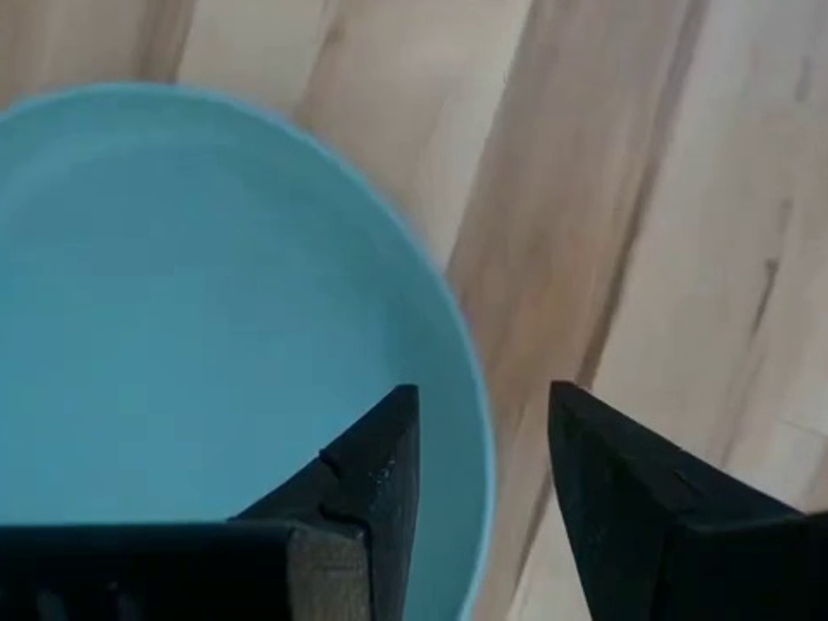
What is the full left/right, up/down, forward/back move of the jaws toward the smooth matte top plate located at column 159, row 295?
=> 0.088 meters left; 0.005 meters up; 0.053 meters forward
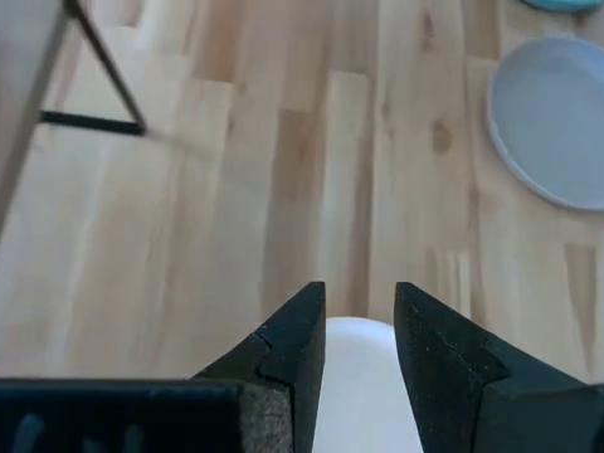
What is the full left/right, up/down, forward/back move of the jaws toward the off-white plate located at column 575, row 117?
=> 0.239 meters right; 0.023 meters up; 0.329 meters forward
